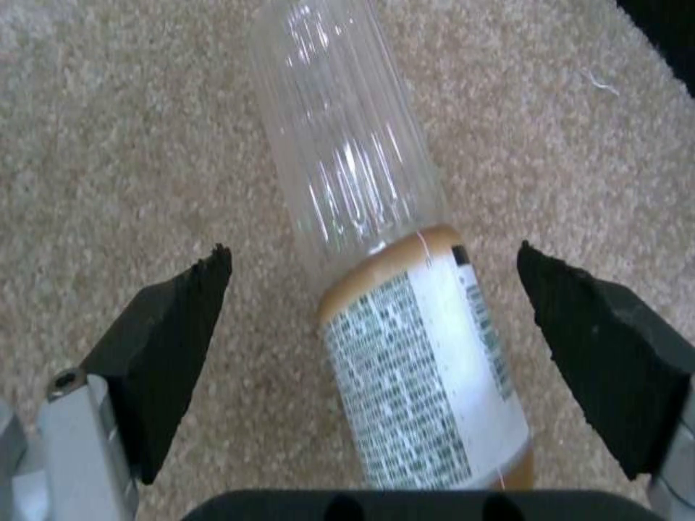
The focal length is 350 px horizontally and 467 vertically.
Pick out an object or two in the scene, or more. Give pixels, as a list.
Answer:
- clear plastic bottle [376, 239]

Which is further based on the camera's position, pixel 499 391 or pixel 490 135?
pixel 490 135

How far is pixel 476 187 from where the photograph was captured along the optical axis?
0.561ft

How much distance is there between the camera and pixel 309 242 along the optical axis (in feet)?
0.38

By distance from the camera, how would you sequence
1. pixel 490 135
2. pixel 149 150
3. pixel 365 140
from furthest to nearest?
pixel 490 135
pixel 149 150
pixel 365 140

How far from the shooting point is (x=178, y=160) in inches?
5.62

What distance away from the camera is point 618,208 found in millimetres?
185

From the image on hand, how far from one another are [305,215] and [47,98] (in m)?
0.11

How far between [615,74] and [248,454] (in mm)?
250

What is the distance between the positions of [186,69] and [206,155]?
0.106 ft

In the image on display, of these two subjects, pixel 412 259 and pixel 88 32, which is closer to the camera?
pixel 412 259

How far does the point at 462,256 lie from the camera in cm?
10.6

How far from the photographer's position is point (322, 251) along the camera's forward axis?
4.35 inches

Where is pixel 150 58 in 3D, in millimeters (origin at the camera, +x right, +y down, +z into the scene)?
(-85, -64, 149)

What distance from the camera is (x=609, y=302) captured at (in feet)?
0.28

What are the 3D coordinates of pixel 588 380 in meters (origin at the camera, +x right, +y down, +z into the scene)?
(0.063, 0.024, 0.092)

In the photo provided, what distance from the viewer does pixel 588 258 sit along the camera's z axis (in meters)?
0.17

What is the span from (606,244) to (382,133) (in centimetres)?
14.1
